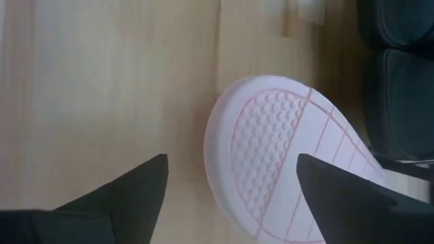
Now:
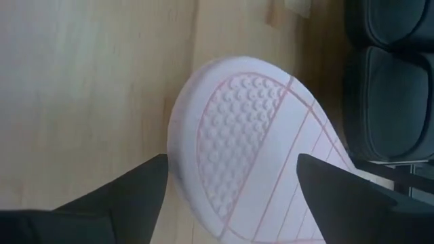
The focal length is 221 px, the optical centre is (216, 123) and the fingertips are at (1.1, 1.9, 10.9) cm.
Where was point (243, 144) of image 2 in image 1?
[270, 152]
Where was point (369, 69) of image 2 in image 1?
[388, 71]
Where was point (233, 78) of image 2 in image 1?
[258, 95]
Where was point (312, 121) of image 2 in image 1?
[333, 126]
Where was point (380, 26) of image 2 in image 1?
[396, 28]
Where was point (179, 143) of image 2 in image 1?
[215, 156]
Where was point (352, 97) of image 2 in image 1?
[372, 99]
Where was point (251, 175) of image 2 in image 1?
[279, 180]
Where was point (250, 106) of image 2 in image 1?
[275, 118]
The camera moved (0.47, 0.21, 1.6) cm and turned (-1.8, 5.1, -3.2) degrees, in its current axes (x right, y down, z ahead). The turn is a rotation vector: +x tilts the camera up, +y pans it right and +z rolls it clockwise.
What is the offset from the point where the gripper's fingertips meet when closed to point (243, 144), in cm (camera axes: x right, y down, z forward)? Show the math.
Match in image 1: (270, 152)
Lens distortion: small
Corrected for the turn = (270, 152) rotated by (1.8, -5.1, 3.2) degrees = (248, 147)
Parallax in x = 248 - 243 = 5 px, too small to triangulate
Depth by eye: about 11.2 cm
Right of the camera = (x - centre x) * depth / focal length = (243 - 216) * 11.2 / 221 = 1.4 cm
Down from the camera = (y - centre y) * depth / focal length = (144 - 123) * 11.2 / 221 = 1.1 cm
Offset = (right, down, depth) - fingertips = (1.4, 1.1, 11.2) - (1.1, 1.9, 10.9) = (0.3, -0.8, 0.3) cm
Between the fingers? maybe
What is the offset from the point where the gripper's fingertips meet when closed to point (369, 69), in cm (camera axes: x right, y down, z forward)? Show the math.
Match in image 1: (388, 71)
Lens distortion: small
Corrected for the turn = (388, 71) rotated by (1.8, -5.1, 3.2) degrees = (362, 76)
Parallax in x = 362 - 369 = -7 px, too small to triangulate
Depth by eye: about 17.7 cm
Right of the camera: about 12.5 cm
Down from the camera: about -4.4 cm
Offset = (right, down, depth) - fingertips = (12.5, -4.4, 17.7) - (1.1, 1.9, 10.9) = (11.4, -6.3, 6.8) cm
Between the fingers? no
